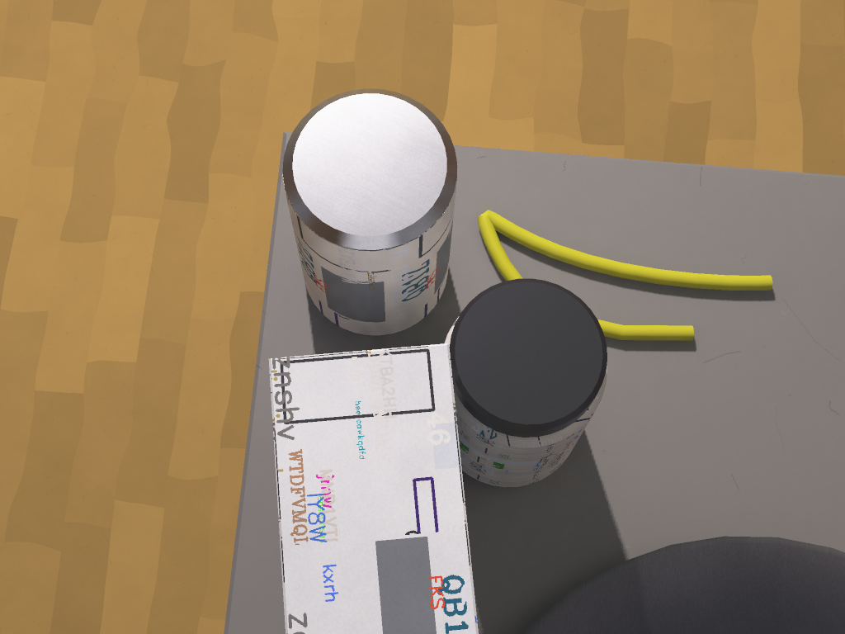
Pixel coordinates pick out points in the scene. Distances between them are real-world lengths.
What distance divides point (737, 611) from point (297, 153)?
0.869ft

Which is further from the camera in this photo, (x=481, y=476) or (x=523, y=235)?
(x=523, y=235)

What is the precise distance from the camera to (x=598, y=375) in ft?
1.640

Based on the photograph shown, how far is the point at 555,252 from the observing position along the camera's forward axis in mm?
625

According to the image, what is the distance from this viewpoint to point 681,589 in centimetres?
57.3

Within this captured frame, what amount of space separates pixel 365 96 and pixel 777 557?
25.9 cm

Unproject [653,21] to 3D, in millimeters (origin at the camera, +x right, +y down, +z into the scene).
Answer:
(264, -338, 1562)

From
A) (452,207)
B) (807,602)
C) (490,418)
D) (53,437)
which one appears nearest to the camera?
(490,418)

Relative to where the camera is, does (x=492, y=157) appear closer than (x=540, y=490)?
No

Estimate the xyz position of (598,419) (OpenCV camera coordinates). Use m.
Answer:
(0.079, 0.046, 0.609)

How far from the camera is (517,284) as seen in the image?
0.510m

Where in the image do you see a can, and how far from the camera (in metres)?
[372,208], 0.506 metres

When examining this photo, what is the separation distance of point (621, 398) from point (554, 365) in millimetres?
120

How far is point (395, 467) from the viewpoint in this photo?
438 millimetres

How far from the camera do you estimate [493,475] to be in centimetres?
57.3

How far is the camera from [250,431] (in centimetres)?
60.6

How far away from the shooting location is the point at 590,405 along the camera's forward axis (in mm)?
514

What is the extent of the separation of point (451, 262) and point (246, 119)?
3.068ft
